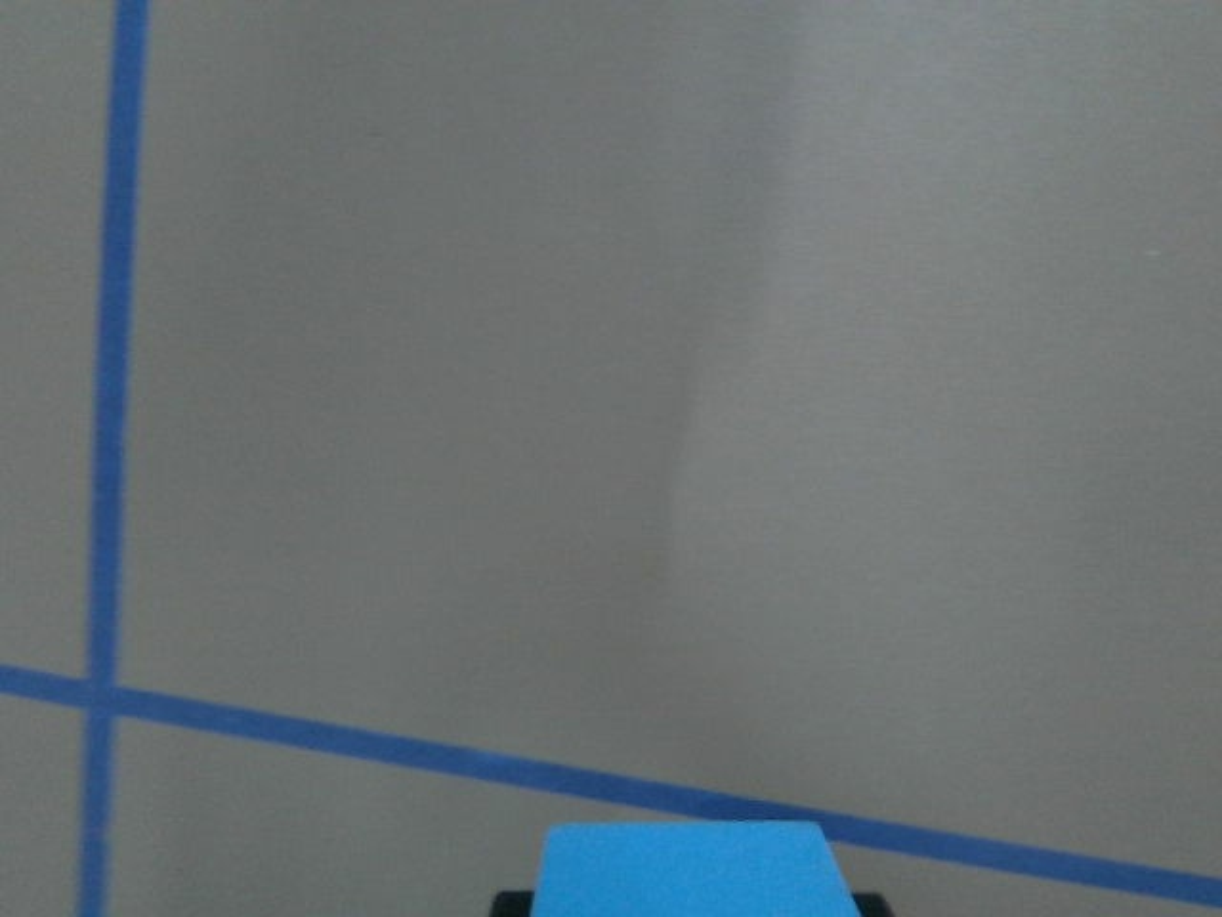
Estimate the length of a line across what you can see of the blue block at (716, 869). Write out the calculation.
True size: about 4.8 cm
Opposite edges: (541, 869), (837, 869)
Size in the image = 837 - 541 = 296 px
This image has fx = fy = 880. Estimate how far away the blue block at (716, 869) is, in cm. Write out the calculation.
Distance from the camera = focal length * true size / size in the image = 880 * 4.8 / 296 = 14.3 cm
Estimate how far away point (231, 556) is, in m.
0.272
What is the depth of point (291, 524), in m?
0.270
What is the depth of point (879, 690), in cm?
26.9
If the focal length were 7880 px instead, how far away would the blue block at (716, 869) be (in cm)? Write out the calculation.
Distance from the camera = focal length * true size / size in the image = 7880 * 4.8 / 296 = 127.8 cm
